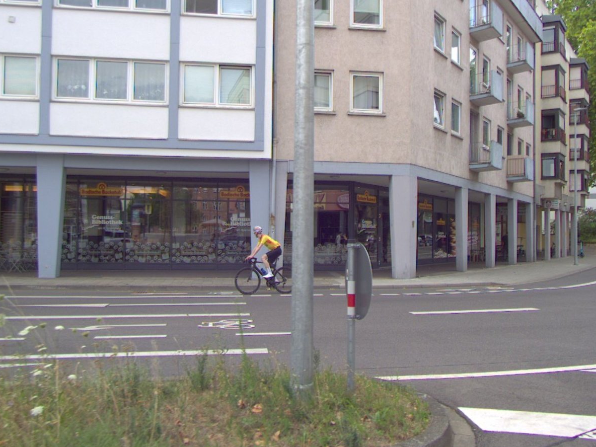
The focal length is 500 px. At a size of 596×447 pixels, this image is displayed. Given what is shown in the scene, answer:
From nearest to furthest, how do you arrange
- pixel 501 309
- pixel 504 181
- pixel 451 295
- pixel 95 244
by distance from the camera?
1. pixel 501 309
2. pixel 451 295
3. pixel 95 244
4. pixel 504 181

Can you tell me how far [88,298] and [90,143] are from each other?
6.27m

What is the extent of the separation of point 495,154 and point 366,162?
305 inches

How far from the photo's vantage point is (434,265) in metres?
23.0

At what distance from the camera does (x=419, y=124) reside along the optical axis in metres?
17.6

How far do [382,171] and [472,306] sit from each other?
762cm

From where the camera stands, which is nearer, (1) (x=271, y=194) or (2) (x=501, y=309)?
(2) (x=501, y=309)

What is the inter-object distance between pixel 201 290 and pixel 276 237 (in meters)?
2.35

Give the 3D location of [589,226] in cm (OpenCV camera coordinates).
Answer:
(2954, 26, 5144)

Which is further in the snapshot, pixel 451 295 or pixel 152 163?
pixel 152 163

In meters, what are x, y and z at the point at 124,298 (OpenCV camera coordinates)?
(-3.76, 1.55, 10.59)

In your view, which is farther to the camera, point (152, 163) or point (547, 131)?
point (547, 131)

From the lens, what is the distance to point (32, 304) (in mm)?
9519

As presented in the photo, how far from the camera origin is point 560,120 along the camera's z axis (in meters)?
32.5

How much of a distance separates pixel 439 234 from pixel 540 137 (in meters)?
10.6

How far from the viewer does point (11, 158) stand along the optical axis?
15103mm

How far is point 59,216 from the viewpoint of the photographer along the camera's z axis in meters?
15.5

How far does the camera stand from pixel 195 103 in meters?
15.4

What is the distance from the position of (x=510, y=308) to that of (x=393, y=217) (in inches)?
293

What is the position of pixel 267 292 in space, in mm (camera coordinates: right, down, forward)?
(-769, 1635, 12293)

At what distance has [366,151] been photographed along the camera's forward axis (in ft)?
54.6

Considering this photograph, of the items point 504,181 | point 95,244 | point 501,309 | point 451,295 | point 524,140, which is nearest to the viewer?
point 501,309

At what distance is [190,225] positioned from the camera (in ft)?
82.0
